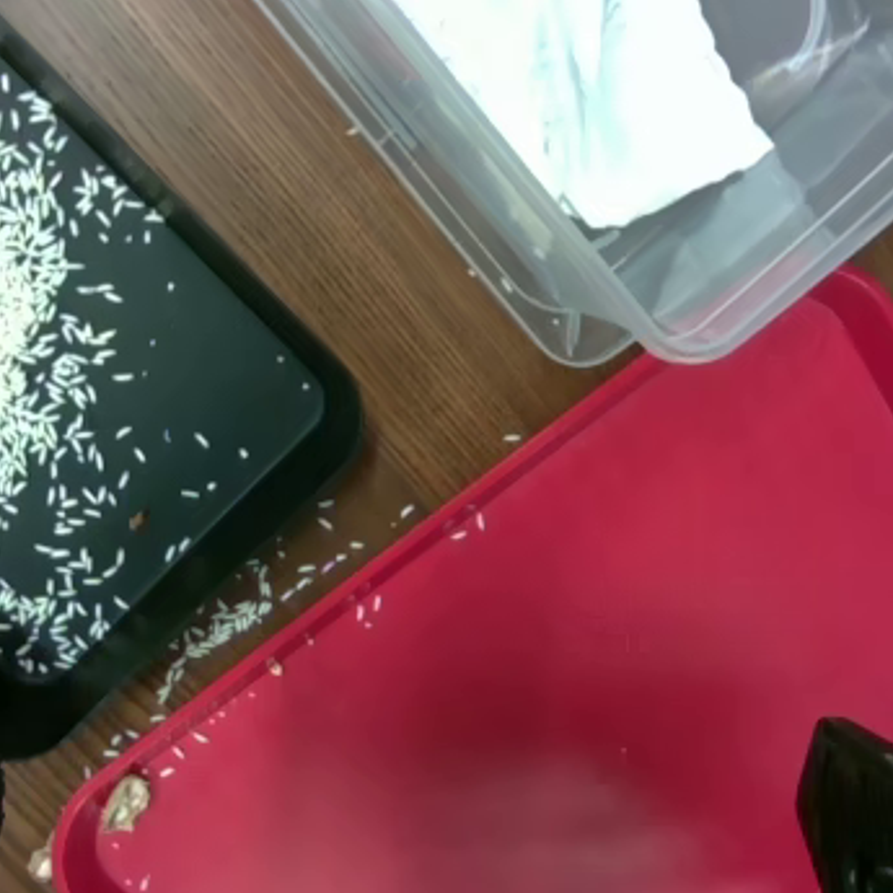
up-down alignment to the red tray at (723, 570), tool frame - down: 130 mm
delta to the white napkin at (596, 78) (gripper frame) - right: 69 mm, up: 65 mm, forward: 254 mm
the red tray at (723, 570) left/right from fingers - right: 141 mm
